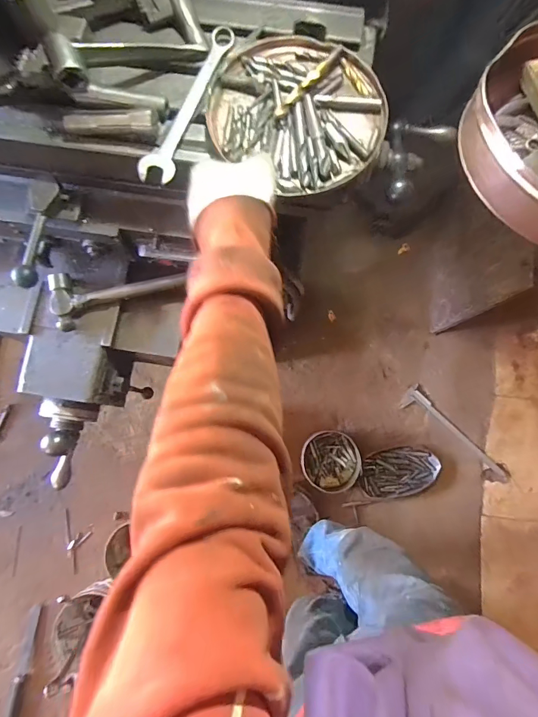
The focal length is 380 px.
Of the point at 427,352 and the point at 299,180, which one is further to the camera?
the point at 427,352

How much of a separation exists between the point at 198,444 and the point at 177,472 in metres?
0.020

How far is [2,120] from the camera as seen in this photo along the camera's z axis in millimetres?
444

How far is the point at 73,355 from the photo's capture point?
1.917 ft

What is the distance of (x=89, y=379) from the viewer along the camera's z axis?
1.862ft

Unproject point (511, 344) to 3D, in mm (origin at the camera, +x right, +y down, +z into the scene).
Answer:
(805, -46, 1252)

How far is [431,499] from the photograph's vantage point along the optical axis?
3.970 ft

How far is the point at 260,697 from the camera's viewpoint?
156 mm

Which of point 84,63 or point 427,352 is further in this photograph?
point 427,352

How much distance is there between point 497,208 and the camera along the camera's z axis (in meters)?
0.318

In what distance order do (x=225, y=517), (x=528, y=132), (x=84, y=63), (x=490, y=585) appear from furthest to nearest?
(x=490, y=585)
(x=84, y=63)
(x=528, y=132)
(x=225, y=517)

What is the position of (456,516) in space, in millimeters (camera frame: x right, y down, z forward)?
(594, 501, 1194)

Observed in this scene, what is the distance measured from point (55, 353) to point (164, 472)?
0.458 m

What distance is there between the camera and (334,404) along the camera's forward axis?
4.271 feet

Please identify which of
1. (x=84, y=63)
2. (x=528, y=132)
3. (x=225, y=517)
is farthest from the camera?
(x=84, y=63)

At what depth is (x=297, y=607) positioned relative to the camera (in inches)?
29.98

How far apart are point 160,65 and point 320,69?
187 millimetres

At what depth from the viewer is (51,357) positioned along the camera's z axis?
58.3cm

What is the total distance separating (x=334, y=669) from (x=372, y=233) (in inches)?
56.39

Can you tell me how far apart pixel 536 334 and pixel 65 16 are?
141.0 centimetres

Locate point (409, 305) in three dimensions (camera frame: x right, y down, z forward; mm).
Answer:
(487, -185, 1311)

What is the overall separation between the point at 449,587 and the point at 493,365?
70.7cm

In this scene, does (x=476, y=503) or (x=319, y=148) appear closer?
(x=319, y=148)
